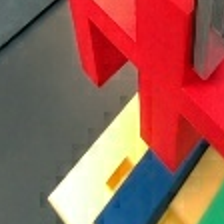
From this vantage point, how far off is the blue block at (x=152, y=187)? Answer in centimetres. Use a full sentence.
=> The blue block at (x=152, y=187) lies at roughly 30 cm from the camera.
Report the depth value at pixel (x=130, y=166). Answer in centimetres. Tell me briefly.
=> The camera sees pixel (x=130, y=166) at a depth of 34 cm.
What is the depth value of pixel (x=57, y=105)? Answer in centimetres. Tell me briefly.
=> The camera depth at pixel (x=57, y=105) is 45 cm.
